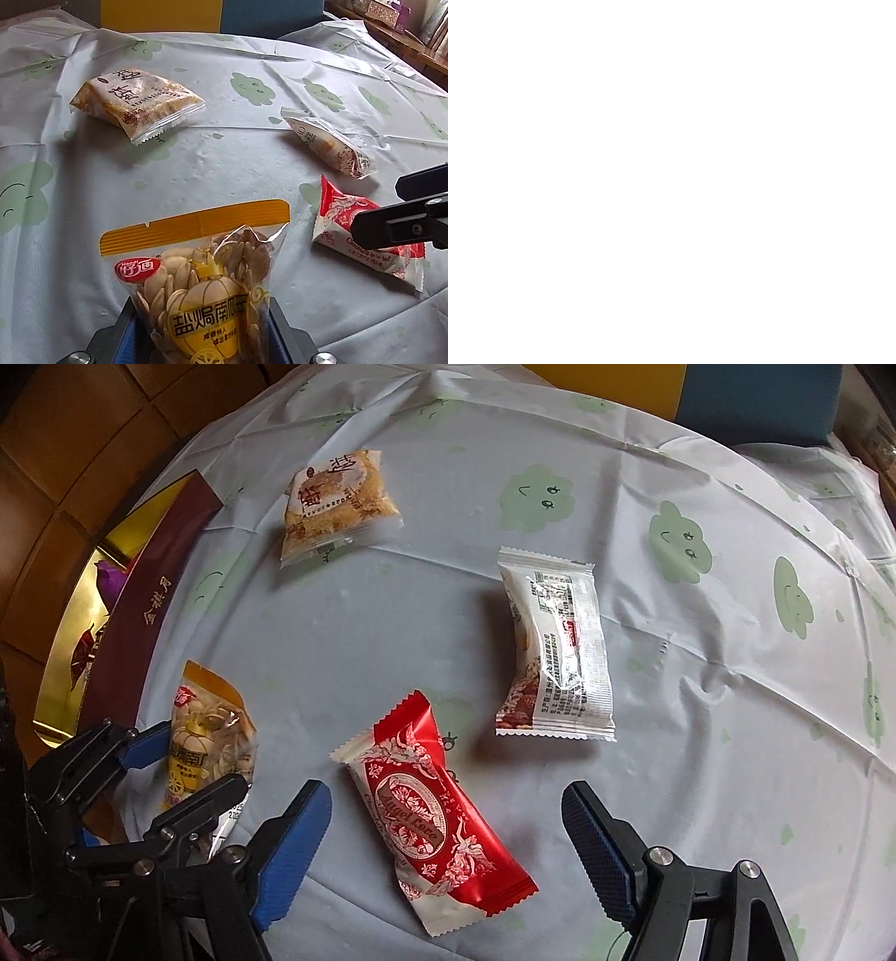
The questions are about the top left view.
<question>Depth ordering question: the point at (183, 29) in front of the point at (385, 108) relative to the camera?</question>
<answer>No</answer>
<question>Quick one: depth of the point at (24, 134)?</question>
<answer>185 mm</answer>
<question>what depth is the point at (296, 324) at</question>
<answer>122 mm</answer>
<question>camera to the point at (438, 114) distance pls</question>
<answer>409 mm</answer>
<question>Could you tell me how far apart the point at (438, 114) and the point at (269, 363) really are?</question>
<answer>530 mm</answer>
